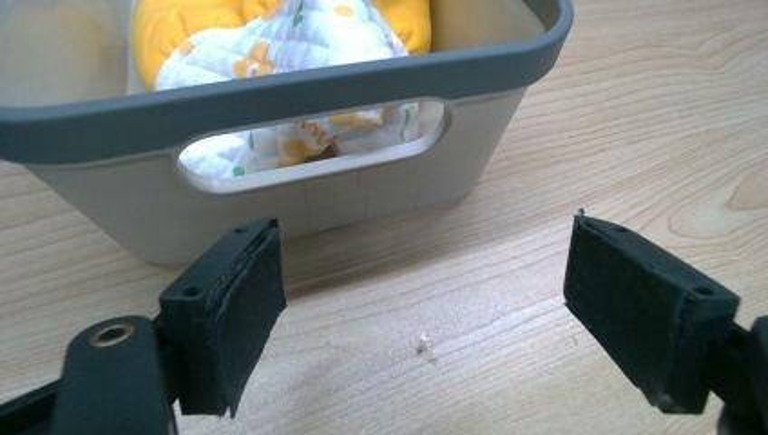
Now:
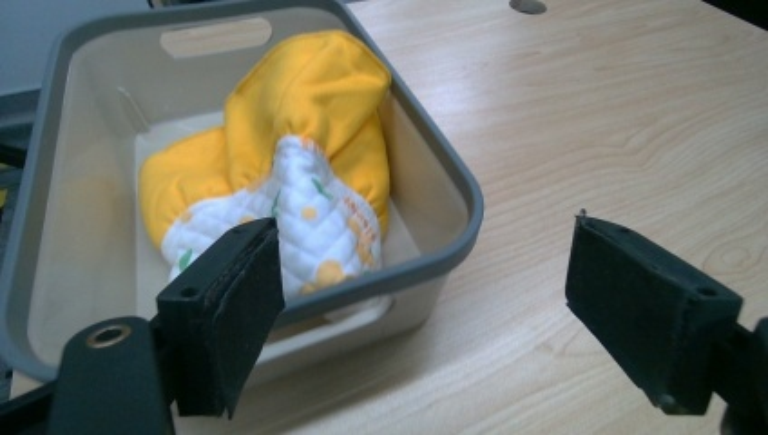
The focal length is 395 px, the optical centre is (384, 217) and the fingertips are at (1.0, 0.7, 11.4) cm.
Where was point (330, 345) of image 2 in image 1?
[355, 199]
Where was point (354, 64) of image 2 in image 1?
out of view
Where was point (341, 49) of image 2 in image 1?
out of view
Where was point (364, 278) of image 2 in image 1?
[412, 59]
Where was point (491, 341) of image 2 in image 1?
[546, 224]
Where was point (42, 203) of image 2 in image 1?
out of view
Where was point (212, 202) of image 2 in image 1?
[219, 32]
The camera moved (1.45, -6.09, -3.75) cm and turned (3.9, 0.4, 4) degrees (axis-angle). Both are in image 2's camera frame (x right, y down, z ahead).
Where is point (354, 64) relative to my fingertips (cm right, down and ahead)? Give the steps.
Same point in image 1: out of view, so can't triangulate
Depth by eye ≈ 22.5 cm
Right of the camera = (x - centre x) · depth / focal length = (354 - 384) · 22.5 / 395 = -1.7 cm
Down from the camera = (y - centre y) · depth / focal length = (64 - 217) · 22.5 / 395 = -8.7 cm
Offset = (right, down, depth) - fingertips = (-1.7, -8.7, 22.5) - (1.0, 0.7, 11.4) = (-2.7, -9.4, 11.1) cm
Between the fingers? no
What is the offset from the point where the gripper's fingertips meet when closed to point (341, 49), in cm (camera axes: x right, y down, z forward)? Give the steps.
Same point in image 1: out of view, so can't triangulate
Depth by eye ≈ 22.1 cm
Right of the camera = (x - centre x) · depth / focal length = (341 - 384) · 22.1 / 395 = -2.4 cm
Down from the camera = (y - centre y) · depth / focal length = (49 - 217) · 22.1 / 395 = -9.4 cm
Offset = (right, down, depth) - fingertips = (-2.4, -9.4, 22.1) - (1.0, 0.7, 11.4) = (-3.4, -10.1, 10.7) cm
Between the fingers? no
